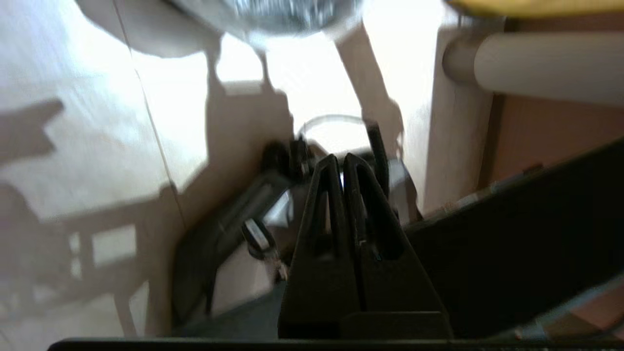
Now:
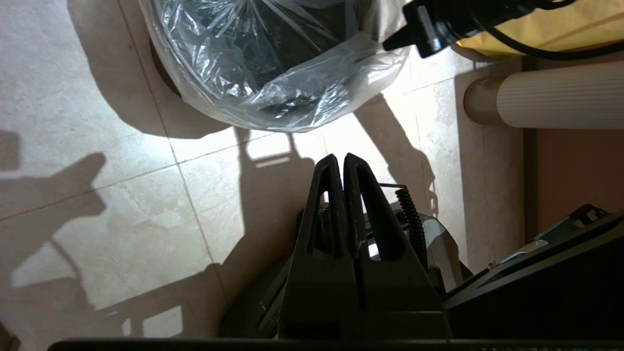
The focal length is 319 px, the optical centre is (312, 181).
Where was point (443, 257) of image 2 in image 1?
[403, 200]
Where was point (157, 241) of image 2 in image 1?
[111, 154]
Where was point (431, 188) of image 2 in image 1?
[399, 140]
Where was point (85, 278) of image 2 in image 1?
[26, 184]
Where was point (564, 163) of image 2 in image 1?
[523, 133]
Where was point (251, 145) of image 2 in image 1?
[220, 62]
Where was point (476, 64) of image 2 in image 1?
[461, 18]
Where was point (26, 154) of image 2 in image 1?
out of view
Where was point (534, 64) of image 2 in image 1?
[515, 25]
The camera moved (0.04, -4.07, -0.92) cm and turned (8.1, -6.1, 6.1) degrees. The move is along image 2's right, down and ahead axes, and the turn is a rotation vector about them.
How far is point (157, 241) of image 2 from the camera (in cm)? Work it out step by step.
In image 1: (111, 154)
Lens distortion: small
With the camera's turn undone = (111, 154) rotated by (-8.1, 6.1, -6.1) degrees = (156, 218)
Disparity in y = 218 − 241 = -23 px
Pixels from centre = 218 − 181 = 37 px
Depth = (focal length × move down − pixels from centre × move ahead) / disparity = (319 × (-4.07) − 37 × (-0.92)) / (-23) = (-1298.33 − (-34.04)) / (-23) = -1264.29 / (-23) = 55.0 cm
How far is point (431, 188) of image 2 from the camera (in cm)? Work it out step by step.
In image 1: (399, 140)
Lens distortion: small
With the camera's turn undone = (399, 140) rotated by (-8.1, 6.1, -6.1) degrees = (433, 174)
Disparity in y = 174 − 188 = -14 px
Pixels from centre = 174 − 181 = -7 px
Depth = (focal length × move down − pixels from centre × move ahead) / disparity = (319 × (-4.07) − (-7) × (-0.92)) / (-14) = (-1298.33 − 6.44) / (-14) = -1304.77 / (-14) = 93.2 cm
